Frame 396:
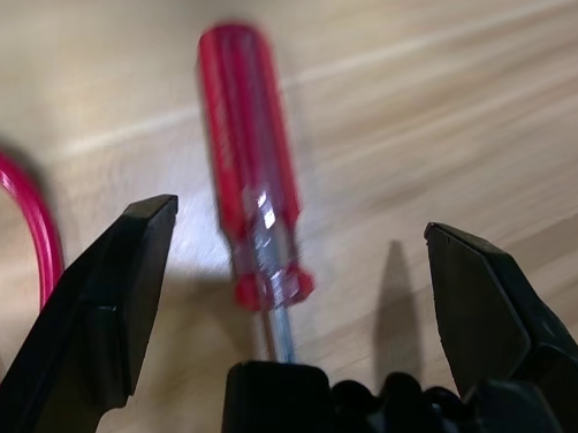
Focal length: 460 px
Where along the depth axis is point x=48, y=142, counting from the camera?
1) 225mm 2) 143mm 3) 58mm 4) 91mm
2)
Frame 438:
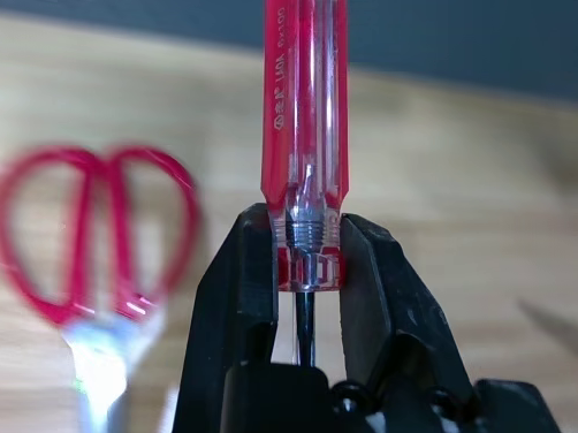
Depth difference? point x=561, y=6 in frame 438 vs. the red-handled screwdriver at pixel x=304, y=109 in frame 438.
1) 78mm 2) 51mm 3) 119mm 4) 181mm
4)
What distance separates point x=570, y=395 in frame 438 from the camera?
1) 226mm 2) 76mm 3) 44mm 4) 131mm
1)
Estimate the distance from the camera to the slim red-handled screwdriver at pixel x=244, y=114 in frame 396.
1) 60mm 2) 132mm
2)
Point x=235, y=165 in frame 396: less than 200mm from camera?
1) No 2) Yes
2)
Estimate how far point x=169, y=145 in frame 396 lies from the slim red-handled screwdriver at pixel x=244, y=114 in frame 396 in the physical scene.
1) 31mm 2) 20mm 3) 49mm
1)
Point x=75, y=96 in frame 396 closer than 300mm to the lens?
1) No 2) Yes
2)
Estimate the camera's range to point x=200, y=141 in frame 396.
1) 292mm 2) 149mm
2)
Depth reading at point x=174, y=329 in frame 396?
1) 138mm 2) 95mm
1)
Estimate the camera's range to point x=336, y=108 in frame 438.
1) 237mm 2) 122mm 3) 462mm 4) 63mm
2)
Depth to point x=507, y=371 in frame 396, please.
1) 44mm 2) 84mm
2)
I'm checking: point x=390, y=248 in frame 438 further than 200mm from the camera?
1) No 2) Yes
1)
